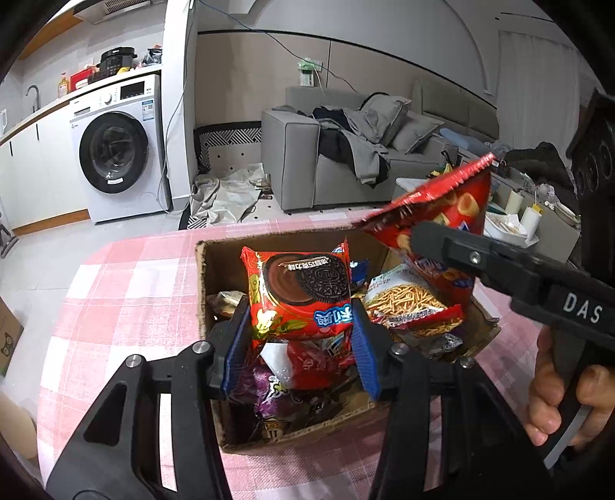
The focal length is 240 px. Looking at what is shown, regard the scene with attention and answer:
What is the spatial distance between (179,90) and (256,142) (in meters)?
1.15

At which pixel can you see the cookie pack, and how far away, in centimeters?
(300, 292), 11.1 centimeters

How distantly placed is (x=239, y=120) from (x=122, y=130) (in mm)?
1260

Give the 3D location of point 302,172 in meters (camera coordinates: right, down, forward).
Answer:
(-0.001, -0.366, 1.281)

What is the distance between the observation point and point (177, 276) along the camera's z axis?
1.166ft

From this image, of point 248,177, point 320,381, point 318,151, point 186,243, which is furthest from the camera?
point 248,177

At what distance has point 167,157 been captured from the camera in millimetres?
1410

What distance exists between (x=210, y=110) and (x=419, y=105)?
2.50m

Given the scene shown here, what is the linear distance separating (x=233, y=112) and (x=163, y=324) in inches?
93.42

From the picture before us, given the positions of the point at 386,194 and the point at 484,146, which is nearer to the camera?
the point at 386,194

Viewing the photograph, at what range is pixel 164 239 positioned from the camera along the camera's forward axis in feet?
1.44

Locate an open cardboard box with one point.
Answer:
[202,292]

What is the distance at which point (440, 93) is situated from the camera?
7.965 ft

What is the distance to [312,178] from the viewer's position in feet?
4.33

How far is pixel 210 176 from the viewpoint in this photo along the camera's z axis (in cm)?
207.0

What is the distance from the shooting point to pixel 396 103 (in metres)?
1.74

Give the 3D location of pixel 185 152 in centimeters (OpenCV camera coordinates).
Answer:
(-83.1, -60.7, 144.7)

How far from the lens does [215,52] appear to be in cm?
170.9

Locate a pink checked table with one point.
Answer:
(127, 292)

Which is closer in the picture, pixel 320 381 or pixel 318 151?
pixel 320 381
